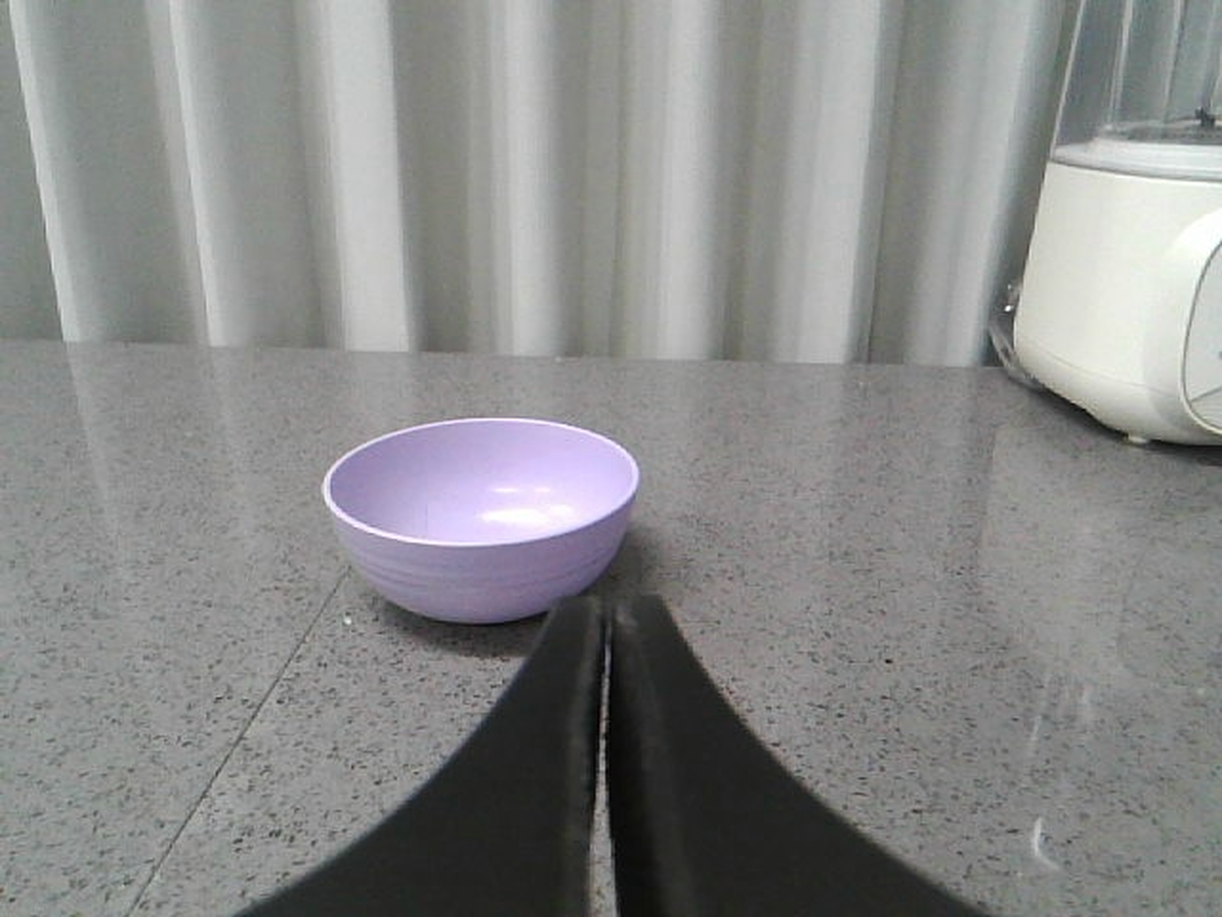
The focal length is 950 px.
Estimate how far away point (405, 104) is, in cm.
72.6
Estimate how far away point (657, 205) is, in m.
0.754
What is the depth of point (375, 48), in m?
0.707
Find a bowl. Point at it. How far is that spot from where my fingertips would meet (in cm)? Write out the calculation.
Where the fingertips would meet: pixel (611, 665), depth: about 12.0 cm
Bowl: pixel (478, 520), depth: about 45.2 cm
Ahead = object depth - fingertip depth = 45.2 - 12.0 = 33.2 cm
Right of the fingertips: about -6.3 cm
Down from the fingertips: about 1.4 cm
Total distance = sqrt(ahead^2 + right^2 + down^2) = sqrt(33.2^2 + (-6.3)^2 + 1.4^2) = 33.8 cm
